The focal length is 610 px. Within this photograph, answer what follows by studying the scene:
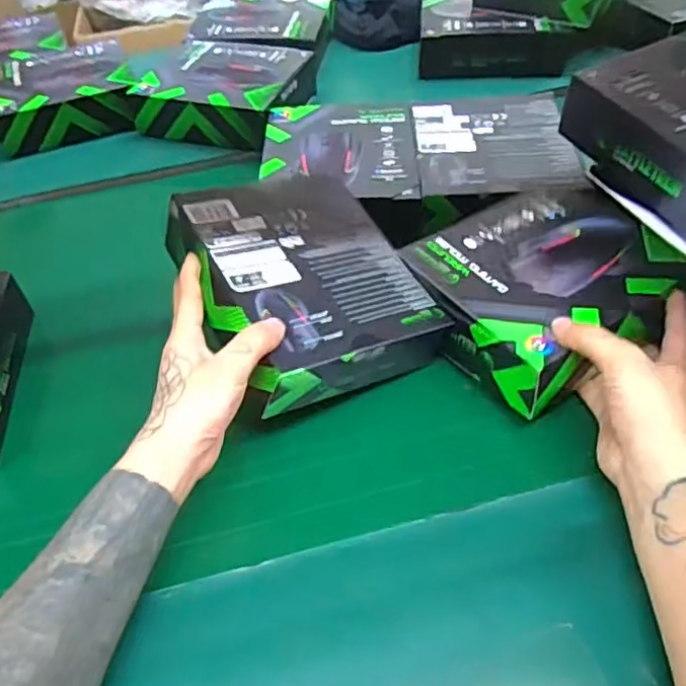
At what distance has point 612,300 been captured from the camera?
18.14 inches

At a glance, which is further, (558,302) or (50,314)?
(50,314)

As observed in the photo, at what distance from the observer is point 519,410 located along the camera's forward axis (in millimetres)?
459

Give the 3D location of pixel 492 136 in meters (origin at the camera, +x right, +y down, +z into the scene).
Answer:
(0.152, -0.210, 0.655)

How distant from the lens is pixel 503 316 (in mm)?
463

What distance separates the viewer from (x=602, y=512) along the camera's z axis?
0.411 m

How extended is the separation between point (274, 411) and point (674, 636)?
267mm

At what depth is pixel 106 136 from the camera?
78.5cm

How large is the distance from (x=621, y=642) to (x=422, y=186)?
414 mm

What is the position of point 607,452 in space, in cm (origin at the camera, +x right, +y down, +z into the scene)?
(17.3, 7.3, 40.9)

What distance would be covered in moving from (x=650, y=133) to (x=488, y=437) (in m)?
0.253

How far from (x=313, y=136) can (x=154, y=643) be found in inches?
20.18

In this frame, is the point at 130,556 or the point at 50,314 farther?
the point at 50,314

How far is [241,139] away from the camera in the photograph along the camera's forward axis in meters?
0.732

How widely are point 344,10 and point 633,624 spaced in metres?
0.878

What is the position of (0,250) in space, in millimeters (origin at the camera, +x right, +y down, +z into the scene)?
(-362, -97, 629)

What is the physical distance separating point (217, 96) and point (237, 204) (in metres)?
0.290

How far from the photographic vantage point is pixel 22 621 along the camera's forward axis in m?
0.289

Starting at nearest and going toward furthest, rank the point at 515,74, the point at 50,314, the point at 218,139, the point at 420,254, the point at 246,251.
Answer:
the point at 246,251
the point at 420,254
the point at 50,314
the point at 218,139
the point at 515,74

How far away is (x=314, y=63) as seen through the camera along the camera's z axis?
2.635 feet

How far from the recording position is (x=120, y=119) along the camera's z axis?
0.769m

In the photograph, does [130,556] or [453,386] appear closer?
[130,556]

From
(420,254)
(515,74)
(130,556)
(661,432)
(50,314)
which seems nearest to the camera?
(130,556)
